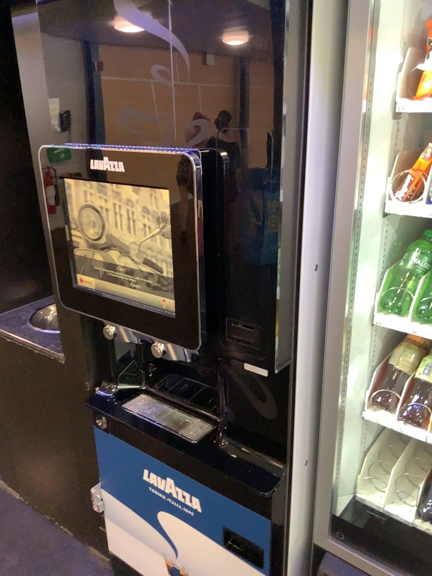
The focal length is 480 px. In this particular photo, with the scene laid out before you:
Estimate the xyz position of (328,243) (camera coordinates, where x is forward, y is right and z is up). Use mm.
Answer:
(1023, 242, 82)

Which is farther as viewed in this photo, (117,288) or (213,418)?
(213,418)

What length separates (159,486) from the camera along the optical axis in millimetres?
1353

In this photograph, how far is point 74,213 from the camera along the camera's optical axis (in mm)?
1173

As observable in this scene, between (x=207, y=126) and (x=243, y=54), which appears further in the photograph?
(x=207, y=126)

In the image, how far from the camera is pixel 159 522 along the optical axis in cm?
140

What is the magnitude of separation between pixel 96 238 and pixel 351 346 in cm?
67

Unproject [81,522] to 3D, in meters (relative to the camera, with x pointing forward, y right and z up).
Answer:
(1.84, -0.51, -0.92)

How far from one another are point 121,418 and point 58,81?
93 cm

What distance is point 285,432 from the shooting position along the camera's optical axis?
3.63 feet

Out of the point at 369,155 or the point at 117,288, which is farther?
the point at 117,288

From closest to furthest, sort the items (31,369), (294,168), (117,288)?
1. (294,168)
2. (117,288)
3. (31,369)

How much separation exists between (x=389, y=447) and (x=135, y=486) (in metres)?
0.78

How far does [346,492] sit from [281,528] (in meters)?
0.23

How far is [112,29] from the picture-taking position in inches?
37.0

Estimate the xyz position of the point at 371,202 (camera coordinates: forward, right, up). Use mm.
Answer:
(1064, 346, 176)

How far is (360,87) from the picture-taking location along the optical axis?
0.87 metres

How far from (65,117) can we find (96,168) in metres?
0.22

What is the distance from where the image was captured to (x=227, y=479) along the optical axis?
115 cm

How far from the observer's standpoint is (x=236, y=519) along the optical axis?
3.90 ft

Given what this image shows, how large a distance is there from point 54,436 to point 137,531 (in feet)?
1.56

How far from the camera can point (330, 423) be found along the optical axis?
1126mm

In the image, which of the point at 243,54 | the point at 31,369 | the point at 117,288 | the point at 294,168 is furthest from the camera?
the point at 31,369
